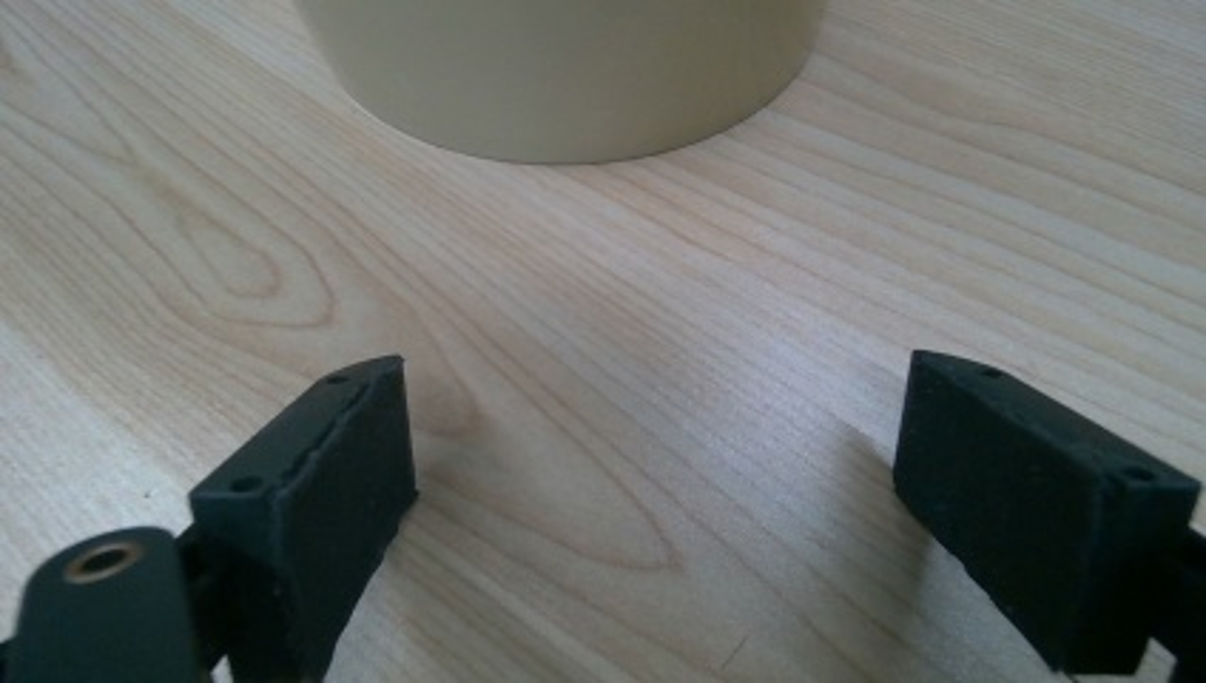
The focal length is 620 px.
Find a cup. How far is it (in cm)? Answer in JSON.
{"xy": [539, 81], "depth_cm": 11.6}
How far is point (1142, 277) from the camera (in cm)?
12.1
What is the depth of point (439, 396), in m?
0.109
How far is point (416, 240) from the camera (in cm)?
12.5
